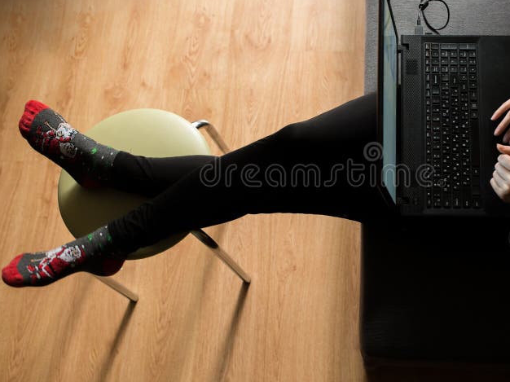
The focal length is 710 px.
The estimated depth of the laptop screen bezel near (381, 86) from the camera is 114 centimetres.
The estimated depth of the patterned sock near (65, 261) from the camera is 137 centimetres.
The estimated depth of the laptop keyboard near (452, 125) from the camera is 134 centimetres.
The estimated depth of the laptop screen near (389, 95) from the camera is 128 centimetres.
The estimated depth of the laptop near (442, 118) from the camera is 135 centimetres.
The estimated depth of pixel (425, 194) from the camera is 130 centimetres.
